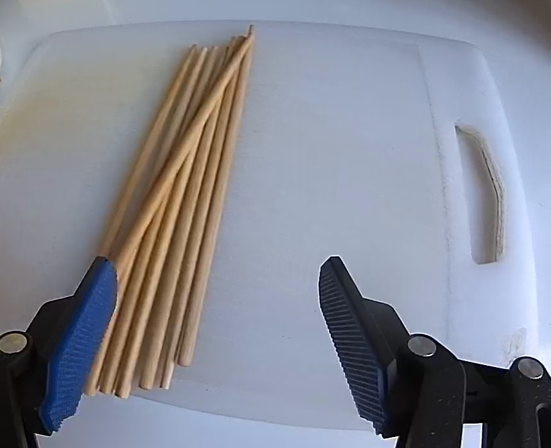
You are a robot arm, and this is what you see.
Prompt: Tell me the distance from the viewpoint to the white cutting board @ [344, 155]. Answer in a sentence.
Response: I'd estimate 22.9 cm.

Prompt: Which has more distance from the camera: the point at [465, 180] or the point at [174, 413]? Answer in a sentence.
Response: That's the point at [465, 180].

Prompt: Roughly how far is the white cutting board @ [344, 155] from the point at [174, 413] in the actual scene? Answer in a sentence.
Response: My estimate is 16.9 cm.

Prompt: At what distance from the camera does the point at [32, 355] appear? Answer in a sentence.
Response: That's 6.9 cm.

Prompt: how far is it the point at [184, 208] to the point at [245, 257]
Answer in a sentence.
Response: They're about 4.2 cm apart.

